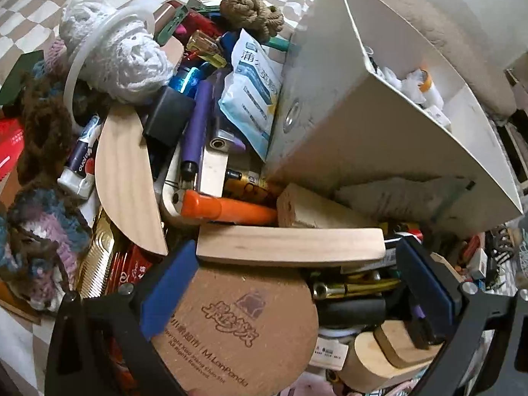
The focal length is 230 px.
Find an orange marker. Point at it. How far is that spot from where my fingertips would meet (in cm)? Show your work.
Where the fingertips would meet: pixel (295, 232), depth ≈ 13.1 cm
Orange marker: pixel (226, 209), depth ≈ 10.0 cm
Forward = object depth - fingertip depth = 10.0 - 13.1 = -3.1 cm
Right of the fingertips ≈ -3.1 cm
Down from the fingertips ≈ -1.8 cm
Total distance = sqrt(forward^2 + right^2 + down^2) = sqrt((-3.1)^2 + (-3.1)^2 + (-1.8)^2) = 4.7 cm
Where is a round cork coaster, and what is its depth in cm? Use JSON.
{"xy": [238, 329], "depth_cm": 9.5}
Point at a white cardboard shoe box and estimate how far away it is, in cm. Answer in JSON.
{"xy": [379, 139], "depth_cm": 10.9}
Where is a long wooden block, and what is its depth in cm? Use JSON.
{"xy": [291, 242], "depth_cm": 10.9}
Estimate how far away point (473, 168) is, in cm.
11.9
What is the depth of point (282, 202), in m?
0.142
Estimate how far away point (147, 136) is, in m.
0.096
